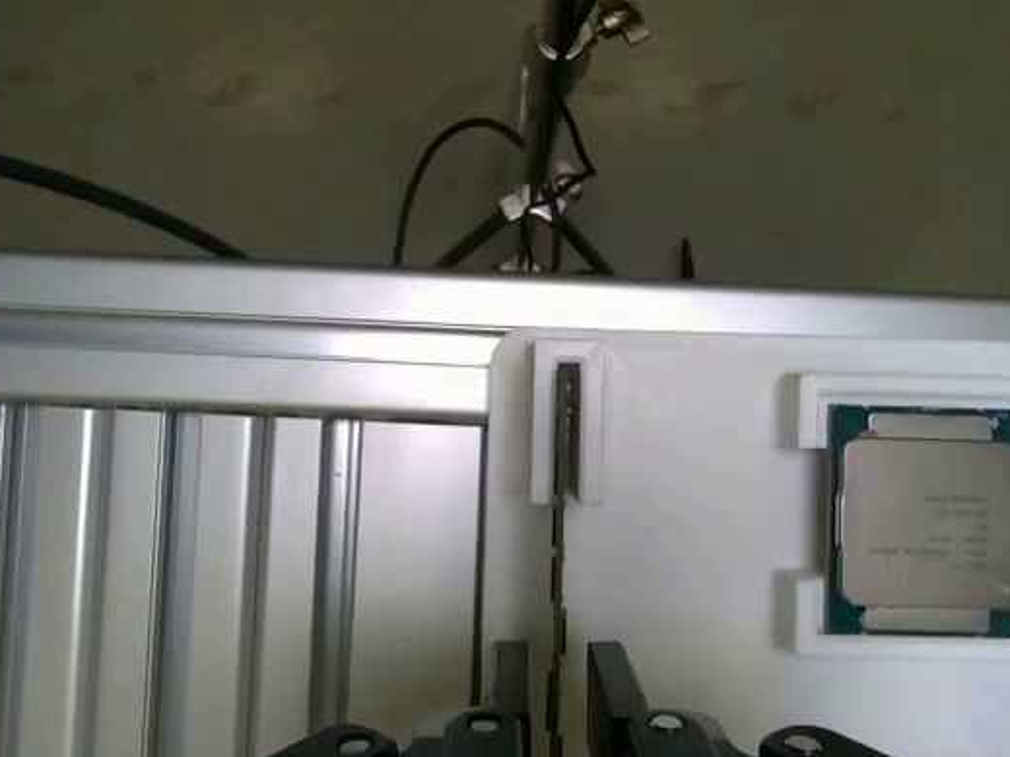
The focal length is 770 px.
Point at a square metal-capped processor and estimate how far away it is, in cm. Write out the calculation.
Position in the image: (929, 482)
Edge pixels: (926, 632), (929, 409)
Span in pixels = sqrt((929 - 926)^2 + (632 - 409)^2) = 223 px
Physical span ≈ 5.1 cm
Distance = focal length * physical span / span in pixels = 770 * 5.1 / 223 = 17.6 cm
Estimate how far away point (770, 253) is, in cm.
105.4
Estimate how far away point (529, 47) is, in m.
1.077
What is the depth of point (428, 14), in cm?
107.9
